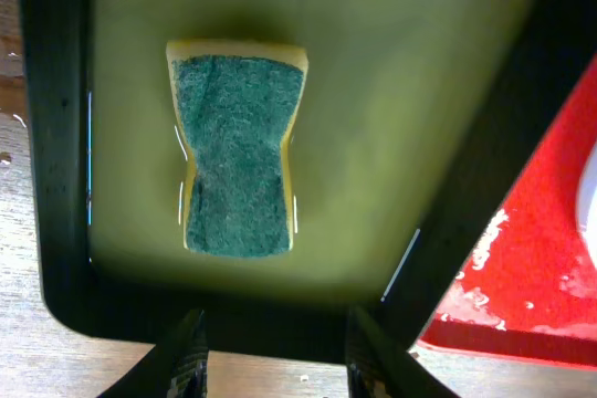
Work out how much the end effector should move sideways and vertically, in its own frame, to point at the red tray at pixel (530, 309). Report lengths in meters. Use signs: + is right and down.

0.170, 0.100

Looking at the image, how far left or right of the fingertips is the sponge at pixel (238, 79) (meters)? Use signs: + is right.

-0.015

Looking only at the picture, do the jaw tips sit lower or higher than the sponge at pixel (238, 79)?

lower

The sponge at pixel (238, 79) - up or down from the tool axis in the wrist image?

up

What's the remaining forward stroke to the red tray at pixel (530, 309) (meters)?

0.114

